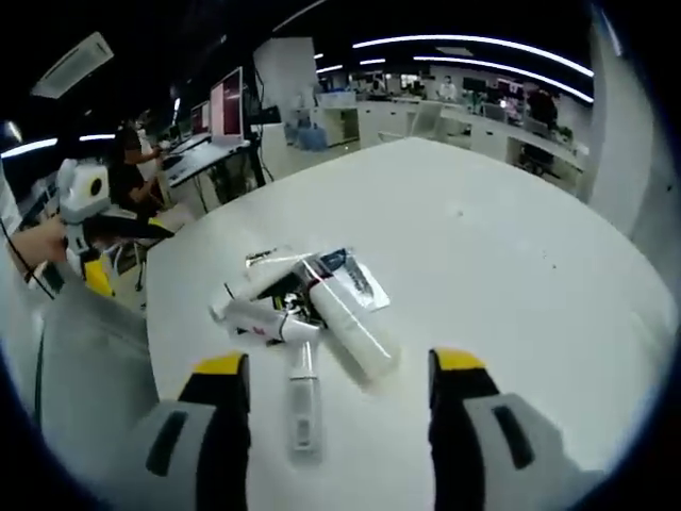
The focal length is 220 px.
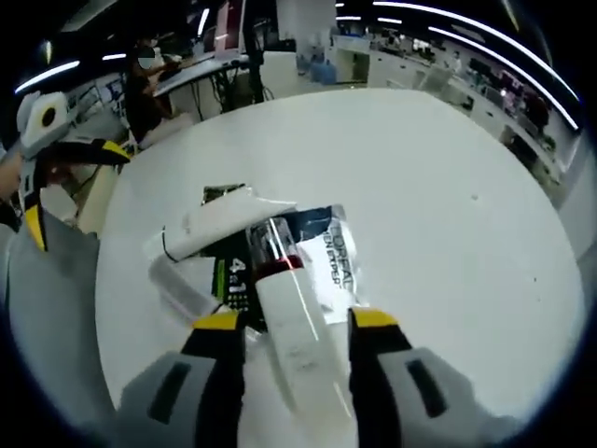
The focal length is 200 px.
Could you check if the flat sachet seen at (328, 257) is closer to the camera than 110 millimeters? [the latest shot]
no

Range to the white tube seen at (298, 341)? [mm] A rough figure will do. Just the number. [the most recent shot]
108

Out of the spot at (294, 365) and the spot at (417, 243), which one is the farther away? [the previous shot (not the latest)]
spot at (417, 243)

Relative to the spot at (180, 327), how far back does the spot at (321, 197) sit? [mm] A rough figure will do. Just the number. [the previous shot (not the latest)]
245

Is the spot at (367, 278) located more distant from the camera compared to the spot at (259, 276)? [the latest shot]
yes

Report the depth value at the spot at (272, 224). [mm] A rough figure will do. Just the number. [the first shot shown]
439

